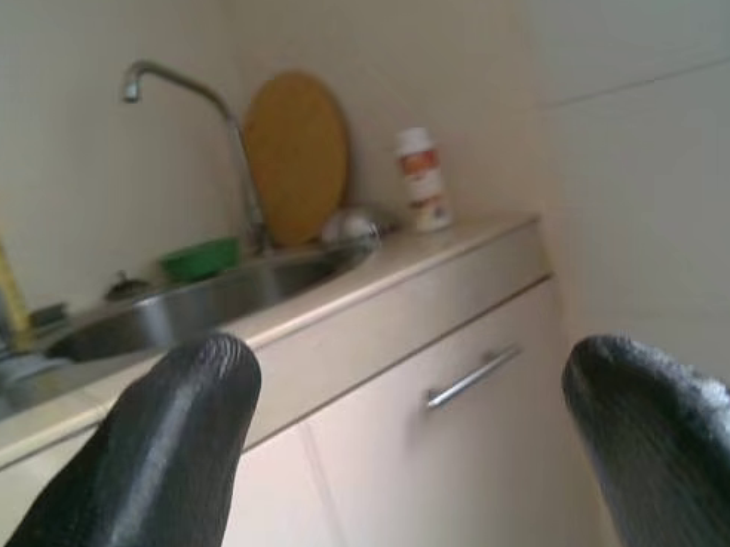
point (276, 209) camera distance:
1.043 m.
depth at point (340, 24):
0.900 m.
Euclidean point (168, 322)–point (144, 65):
0.366 m.
closer to camera (point (168, 322) vs point (638, 430)):
Point (638, 430).
